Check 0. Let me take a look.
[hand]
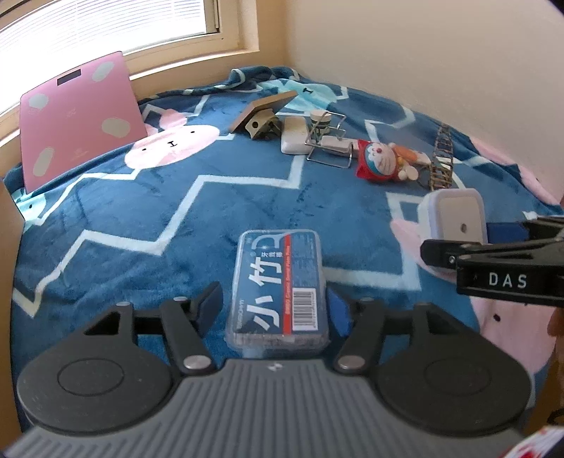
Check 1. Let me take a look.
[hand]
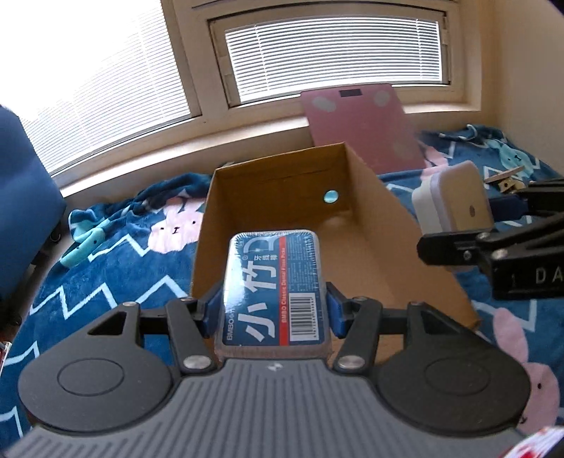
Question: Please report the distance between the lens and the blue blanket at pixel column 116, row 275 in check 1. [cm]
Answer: 44.1 centimeters

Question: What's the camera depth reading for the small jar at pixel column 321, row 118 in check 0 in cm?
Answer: 35.3 centimeters

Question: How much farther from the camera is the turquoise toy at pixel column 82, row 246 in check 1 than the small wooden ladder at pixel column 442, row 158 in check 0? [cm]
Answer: 26.5 centimeters

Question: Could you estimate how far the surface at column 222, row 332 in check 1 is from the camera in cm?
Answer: 11.3 centimeters

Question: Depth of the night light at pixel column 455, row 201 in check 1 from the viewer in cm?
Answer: 12.9 centimeters

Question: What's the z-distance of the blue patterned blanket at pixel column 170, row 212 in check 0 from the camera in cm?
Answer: 25.1 centimeters

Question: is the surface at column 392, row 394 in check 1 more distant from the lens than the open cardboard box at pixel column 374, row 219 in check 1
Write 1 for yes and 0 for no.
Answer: 0

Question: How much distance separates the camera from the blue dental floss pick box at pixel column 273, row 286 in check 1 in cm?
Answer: 13.1 centimeters

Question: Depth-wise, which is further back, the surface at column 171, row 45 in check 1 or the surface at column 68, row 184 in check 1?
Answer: The surface at column 68, row 184 in check 1

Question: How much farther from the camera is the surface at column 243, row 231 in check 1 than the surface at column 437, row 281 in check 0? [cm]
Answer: 29.9 centimeters

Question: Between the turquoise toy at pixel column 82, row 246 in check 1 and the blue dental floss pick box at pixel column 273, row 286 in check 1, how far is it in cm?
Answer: 58.3 centimeters

